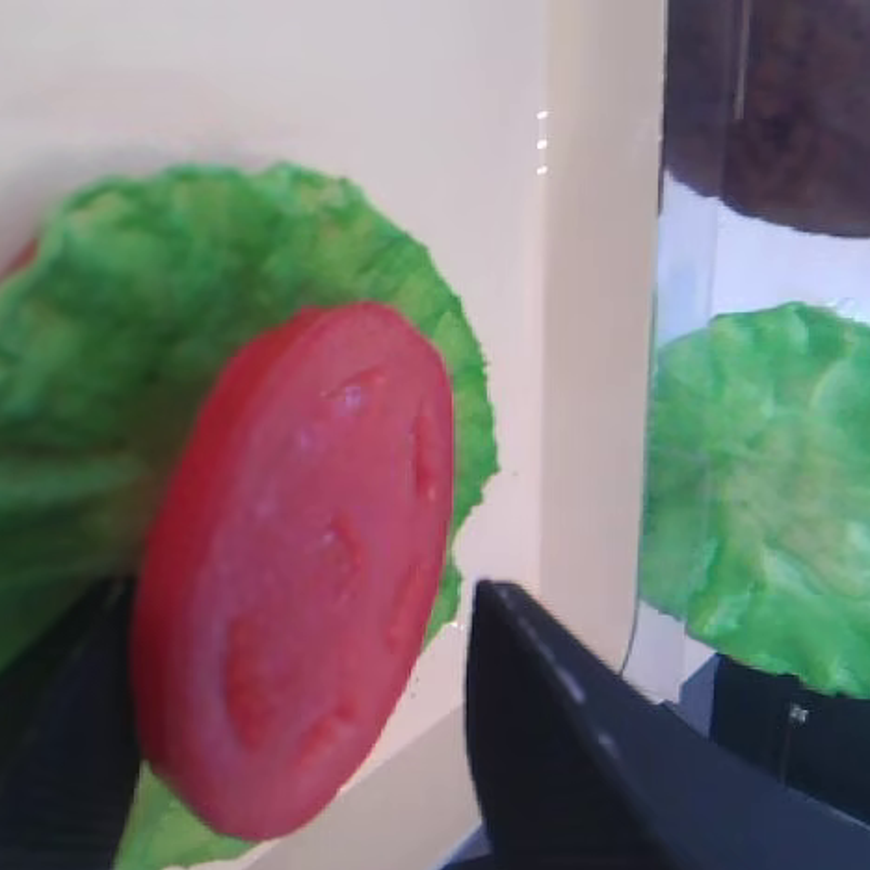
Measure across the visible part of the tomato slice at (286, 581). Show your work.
Real span: about 7.1 cm
Endpoints: (216, 830), (365, 302)
Span in pixels = sqrt((365 - 216)^2 + (830 - 302)^2) = 549 px
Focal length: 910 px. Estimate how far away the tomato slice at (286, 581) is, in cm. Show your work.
Depth = focal length * real span / span in pixels = 910 * 7.1 / 549 = 11.8 cm
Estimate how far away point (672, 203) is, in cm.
23.5
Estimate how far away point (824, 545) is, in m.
0.269
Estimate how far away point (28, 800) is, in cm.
7.5
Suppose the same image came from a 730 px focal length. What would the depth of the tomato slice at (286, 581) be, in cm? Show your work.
Depth = focal length * real span / span in pixels = 730 * 7.1 / 549 = 9.4 cm
